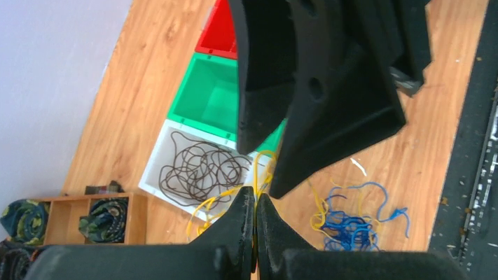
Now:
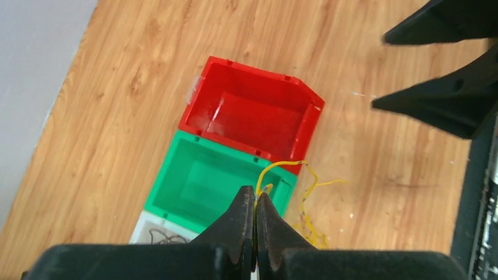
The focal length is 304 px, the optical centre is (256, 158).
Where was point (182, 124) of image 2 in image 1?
[198, 47]
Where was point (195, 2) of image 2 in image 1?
out of view
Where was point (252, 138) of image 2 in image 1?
hidden
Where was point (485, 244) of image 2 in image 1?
[492, 137]
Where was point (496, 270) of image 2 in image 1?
out of view
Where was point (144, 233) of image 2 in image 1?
[167, 138]
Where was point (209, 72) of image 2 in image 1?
[220, 2]
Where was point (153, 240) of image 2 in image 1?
[177, 147]
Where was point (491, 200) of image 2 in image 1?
out of view
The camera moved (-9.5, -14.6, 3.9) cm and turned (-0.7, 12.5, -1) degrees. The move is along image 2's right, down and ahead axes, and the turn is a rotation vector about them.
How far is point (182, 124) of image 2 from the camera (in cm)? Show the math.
Match in image 1: (198, 47)
Lens distortion: small
Corrected for the turn = (198, 47) rotated by (0.7, -12.5, 1) degrees = (127, 33)
Shift in y = 33 - 124 = -91 px
Pixels from centre = 33 - 158 = -125 px
Depth = (focal length × move down - pixels from centre × move ahead) / shift = (304 × (-14.6) - (-125) × 3.9) / (-91) = (-4438.4 - (-487.5)) / (-91) = -3950.9 / (-91) = 43.4 cm
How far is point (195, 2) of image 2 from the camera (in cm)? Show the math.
Match in image 1: out of view, so can't triangulate
Estimated depth ≈ 56.1 cm
